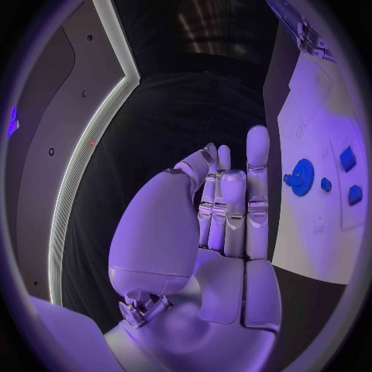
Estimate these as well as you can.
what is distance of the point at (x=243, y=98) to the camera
It's about 703mm away.

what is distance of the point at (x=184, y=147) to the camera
It's about 701mm away.

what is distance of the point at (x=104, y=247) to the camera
It's about 611mm away.

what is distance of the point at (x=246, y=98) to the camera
It's about 699mm away.

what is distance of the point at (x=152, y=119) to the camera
It's about 841mm away.

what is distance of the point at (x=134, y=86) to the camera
It's about 1133mm away.

